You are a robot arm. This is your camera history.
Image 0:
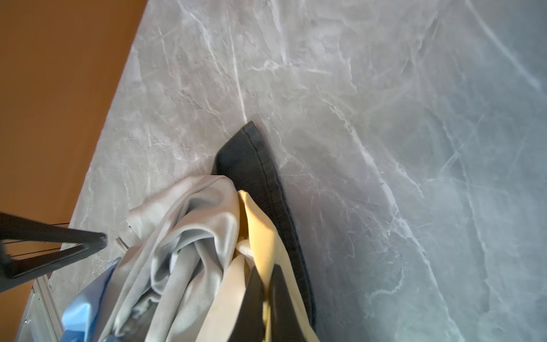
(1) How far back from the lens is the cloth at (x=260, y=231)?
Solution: Depth: 9.4 cm.
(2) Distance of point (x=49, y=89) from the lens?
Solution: It's about 39.4 cm away.
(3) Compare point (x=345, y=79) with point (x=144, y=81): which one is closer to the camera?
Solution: Point (x=345, y=79), it seems.
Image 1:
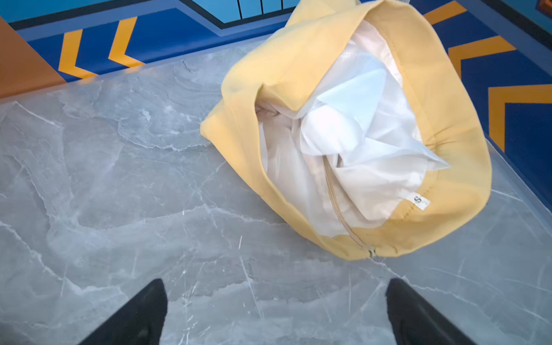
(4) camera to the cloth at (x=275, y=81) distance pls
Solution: I'd say 21.4 cm.
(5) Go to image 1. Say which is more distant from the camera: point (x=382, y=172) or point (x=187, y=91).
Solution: Looks like point (x=187, y=91).
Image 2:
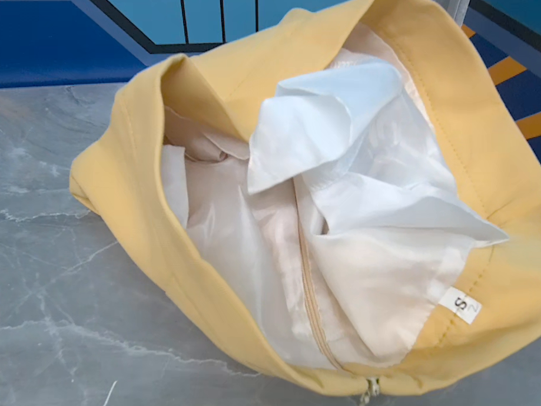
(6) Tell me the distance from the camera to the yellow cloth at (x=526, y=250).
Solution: Roughly 17.0 cm.
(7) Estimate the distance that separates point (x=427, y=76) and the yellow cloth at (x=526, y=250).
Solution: My estimate is 11.0 cm.
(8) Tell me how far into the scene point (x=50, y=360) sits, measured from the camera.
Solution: It's roughly 19.4 cm from the lens.
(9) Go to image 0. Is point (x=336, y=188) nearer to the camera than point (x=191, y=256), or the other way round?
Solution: Point (x=191, y=256) is in front.
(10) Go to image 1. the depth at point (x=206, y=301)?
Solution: Maybe 20.7 cm.
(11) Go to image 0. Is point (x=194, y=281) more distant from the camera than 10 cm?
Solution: Yes.
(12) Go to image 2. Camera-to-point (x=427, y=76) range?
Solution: Close to 23.1 cm.
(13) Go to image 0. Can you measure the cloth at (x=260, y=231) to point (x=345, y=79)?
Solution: Straight line: 18.1 cm.
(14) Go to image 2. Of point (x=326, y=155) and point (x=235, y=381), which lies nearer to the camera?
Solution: Point (x=326, y=155) is in front.
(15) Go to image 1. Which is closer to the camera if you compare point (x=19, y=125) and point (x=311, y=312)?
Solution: Closer: point (x=311, y=312)
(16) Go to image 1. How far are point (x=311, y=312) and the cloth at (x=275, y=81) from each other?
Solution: Best guess: 19.6 cm.
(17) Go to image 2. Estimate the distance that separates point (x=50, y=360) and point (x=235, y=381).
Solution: About 8.9 cm, straight-line.
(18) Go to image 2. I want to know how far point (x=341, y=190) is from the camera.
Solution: About 17.0 cm from the camera.
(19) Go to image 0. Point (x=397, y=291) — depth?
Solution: Estimated at 16.3 cm.
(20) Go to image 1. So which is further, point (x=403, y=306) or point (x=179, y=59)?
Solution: It would be point (x=179, y=59).
